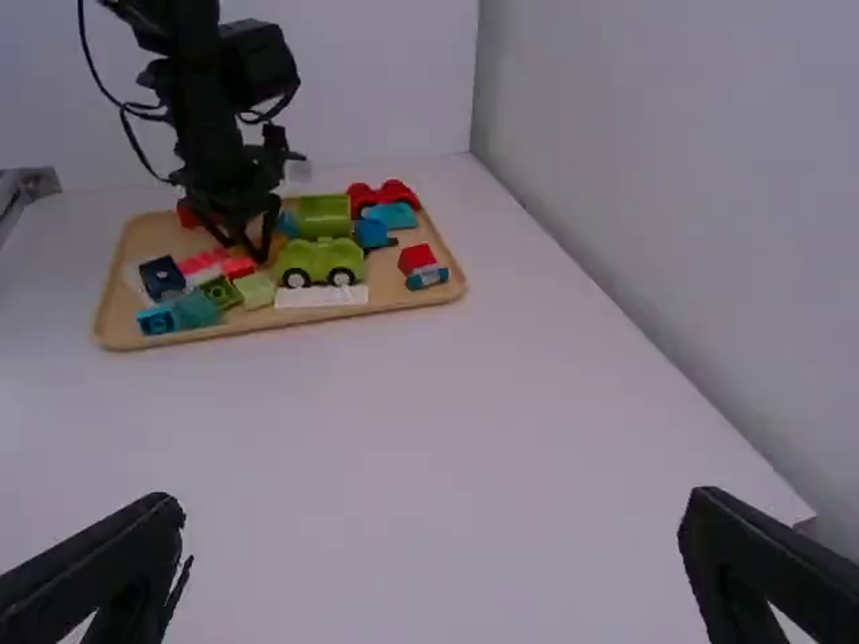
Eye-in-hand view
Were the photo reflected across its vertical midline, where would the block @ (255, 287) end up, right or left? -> Right.
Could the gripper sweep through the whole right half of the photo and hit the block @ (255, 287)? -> No.
